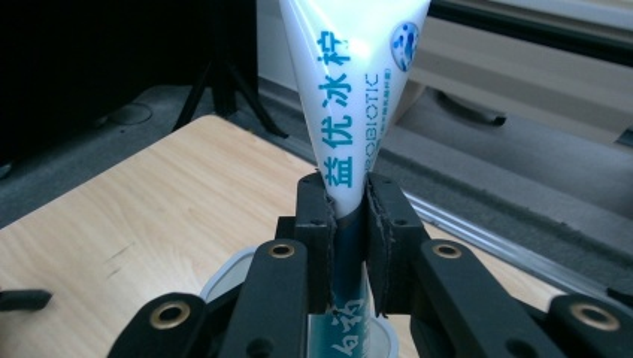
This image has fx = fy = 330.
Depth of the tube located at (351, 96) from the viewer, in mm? The camera is 81mm from the tube located at (351, 96).
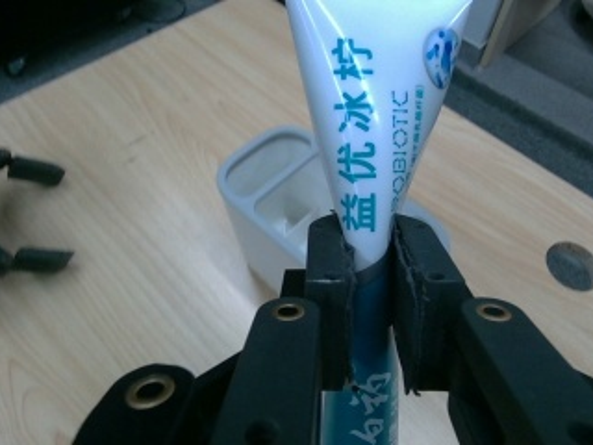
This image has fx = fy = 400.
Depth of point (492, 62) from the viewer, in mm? The camera is 1385mm from point (492, 62).
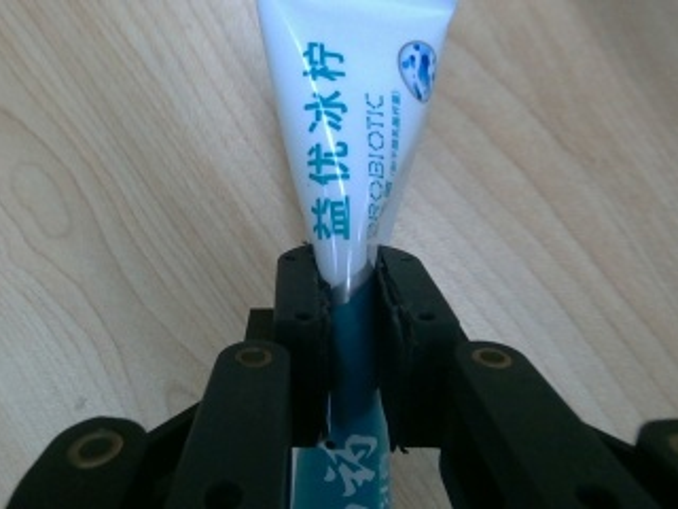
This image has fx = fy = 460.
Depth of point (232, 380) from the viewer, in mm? The camera is 64mm from point (232, 380).
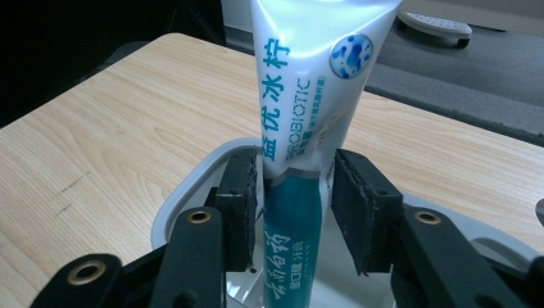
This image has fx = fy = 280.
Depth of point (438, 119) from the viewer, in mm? The camera is 312mm from point (438, 119).
